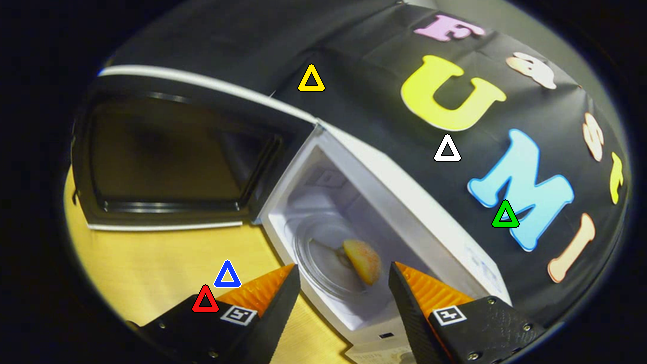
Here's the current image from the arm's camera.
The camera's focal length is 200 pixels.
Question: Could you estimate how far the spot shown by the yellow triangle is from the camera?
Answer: approx. 72.4 centimeters

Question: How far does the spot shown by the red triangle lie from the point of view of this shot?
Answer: approx. 6.9 centimeters

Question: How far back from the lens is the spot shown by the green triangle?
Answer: approx. 32.6 centimeters

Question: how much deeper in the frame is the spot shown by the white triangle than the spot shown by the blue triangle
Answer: approx. 24.8 centimeters

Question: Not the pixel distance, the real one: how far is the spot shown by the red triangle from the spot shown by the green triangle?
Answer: approx. 60.5 centimeters

